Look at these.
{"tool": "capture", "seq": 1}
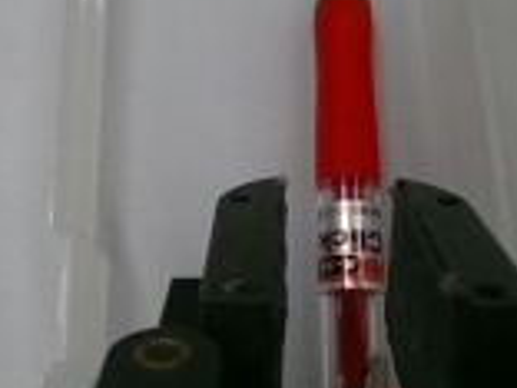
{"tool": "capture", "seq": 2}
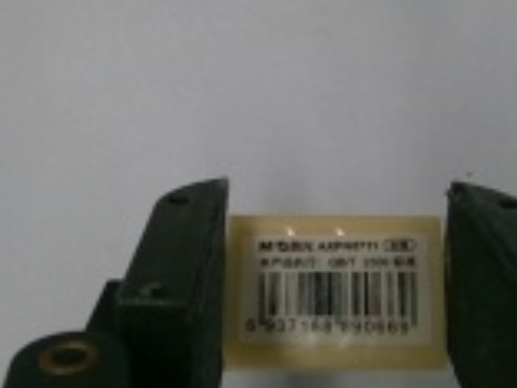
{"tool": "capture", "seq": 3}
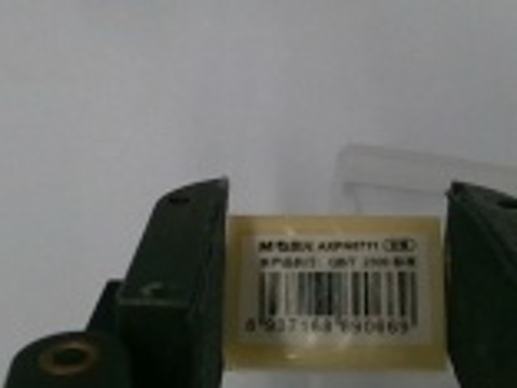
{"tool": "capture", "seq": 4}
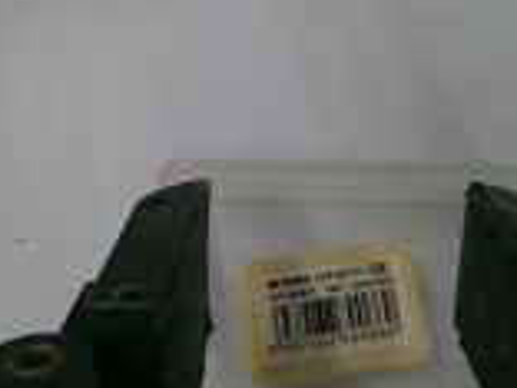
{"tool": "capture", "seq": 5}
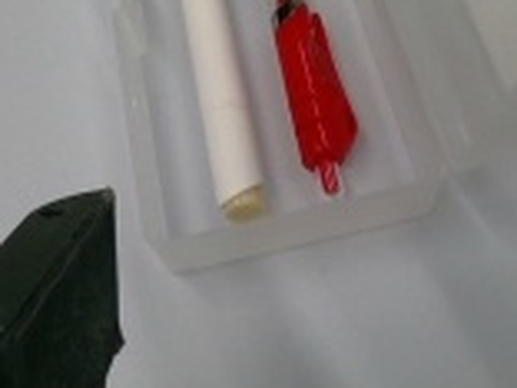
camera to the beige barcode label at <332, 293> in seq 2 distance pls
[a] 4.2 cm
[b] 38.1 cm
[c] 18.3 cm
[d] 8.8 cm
d
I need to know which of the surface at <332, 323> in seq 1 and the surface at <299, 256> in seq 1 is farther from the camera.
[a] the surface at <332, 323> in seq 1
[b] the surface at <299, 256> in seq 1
b
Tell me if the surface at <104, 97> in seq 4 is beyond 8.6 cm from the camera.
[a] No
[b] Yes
b
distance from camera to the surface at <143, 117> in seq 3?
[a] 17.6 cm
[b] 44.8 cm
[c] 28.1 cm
a
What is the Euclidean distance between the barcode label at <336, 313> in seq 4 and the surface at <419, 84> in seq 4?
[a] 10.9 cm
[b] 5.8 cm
b
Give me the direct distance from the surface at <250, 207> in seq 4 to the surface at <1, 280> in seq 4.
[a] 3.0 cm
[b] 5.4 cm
b
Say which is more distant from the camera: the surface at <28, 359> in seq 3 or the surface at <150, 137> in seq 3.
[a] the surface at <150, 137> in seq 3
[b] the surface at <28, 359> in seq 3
a
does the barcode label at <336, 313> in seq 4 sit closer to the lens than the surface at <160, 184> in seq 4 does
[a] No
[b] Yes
b
